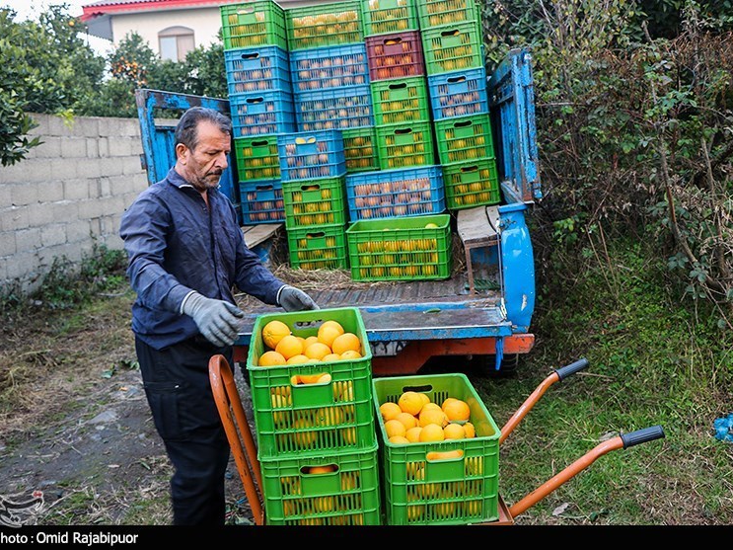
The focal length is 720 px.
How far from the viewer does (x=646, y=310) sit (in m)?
5.74

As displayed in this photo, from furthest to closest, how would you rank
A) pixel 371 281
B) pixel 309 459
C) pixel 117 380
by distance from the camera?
pixel 117 380 → pixel 371 281 → pixel 309 459

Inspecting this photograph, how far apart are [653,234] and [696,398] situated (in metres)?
1.71

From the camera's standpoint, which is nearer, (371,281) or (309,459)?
(309,459)

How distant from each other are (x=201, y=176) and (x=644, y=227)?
4394 mm

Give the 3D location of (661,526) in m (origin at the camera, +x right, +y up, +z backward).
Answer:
(1.46, -1.25, -3.55)

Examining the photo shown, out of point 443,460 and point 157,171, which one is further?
point 157,171

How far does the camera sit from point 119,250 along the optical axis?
34.9ft

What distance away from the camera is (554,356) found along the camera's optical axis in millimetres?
6021

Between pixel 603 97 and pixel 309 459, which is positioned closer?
pixel 309 459

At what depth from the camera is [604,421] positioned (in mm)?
4942

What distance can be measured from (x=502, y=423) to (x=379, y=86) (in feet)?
10.6

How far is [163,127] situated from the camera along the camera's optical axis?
19.3ft

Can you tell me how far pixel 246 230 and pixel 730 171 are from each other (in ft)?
13.8

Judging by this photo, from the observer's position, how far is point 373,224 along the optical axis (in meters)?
5.88

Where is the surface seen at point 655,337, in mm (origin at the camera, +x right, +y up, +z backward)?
(2215, -476, -5484)

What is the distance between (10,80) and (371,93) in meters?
3.37

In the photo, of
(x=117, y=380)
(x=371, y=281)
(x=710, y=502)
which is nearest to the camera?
(x=710, y=502)

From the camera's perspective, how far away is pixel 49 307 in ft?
27.9

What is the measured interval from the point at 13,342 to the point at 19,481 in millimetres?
2966

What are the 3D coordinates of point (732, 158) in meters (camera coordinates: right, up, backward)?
(3.09, 0.98, -6.03)

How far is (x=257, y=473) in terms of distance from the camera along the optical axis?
124 inches

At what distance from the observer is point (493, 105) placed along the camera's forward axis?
649 centimetres
